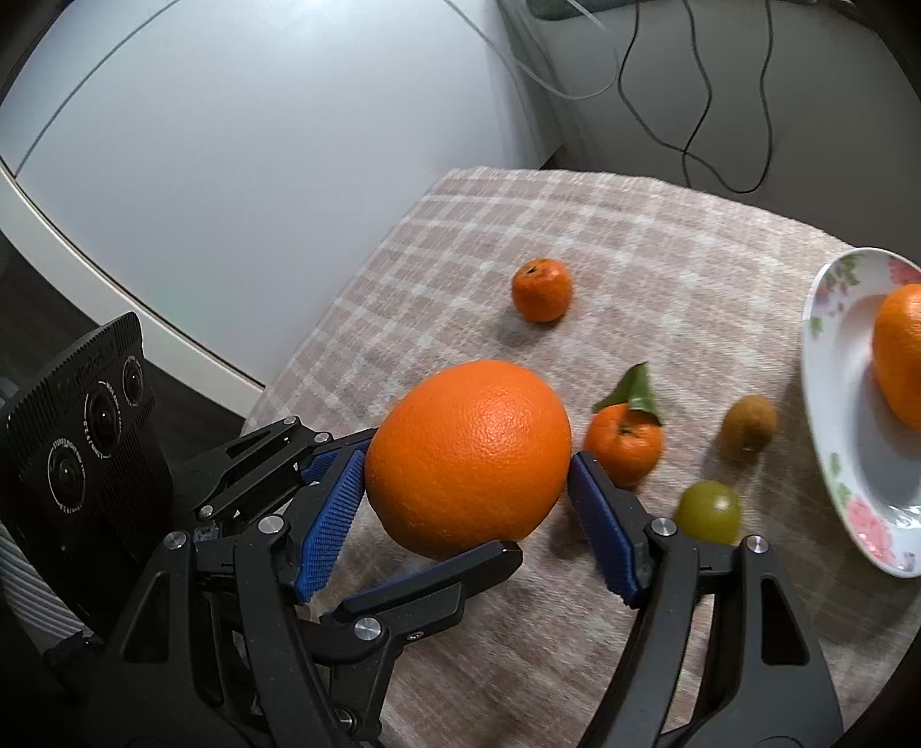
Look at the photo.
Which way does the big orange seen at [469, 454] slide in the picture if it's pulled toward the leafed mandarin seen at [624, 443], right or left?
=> right
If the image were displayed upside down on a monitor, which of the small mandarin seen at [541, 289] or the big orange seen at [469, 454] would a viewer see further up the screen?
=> the big orange
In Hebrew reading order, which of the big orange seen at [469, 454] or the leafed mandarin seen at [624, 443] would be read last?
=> the big orange
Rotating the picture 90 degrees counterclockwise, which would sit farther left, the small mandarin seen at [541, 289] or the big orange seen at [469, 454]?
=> the small mandarin
